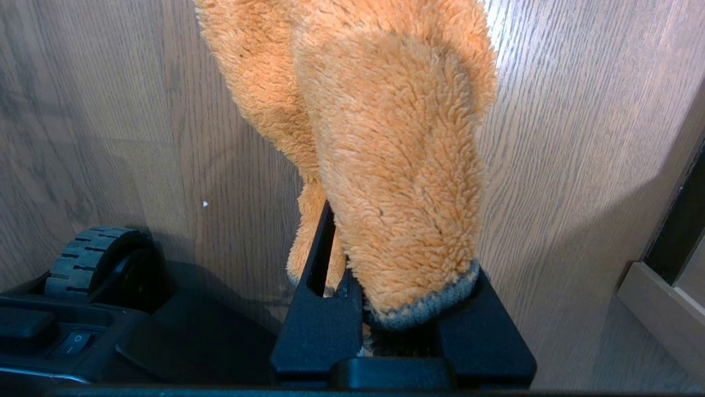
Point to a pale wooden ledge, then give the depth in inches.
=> (660, 309), 15 inches
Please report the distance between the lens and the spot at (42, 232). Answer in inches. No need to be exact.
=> About 20 inches
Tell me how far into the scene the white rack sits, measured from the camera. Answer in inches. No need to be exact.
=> Not found
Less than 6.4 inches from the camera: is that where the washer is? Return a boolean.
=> Not in view
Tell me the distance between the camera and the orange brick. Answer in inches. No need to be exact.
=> Can't see any orange brick
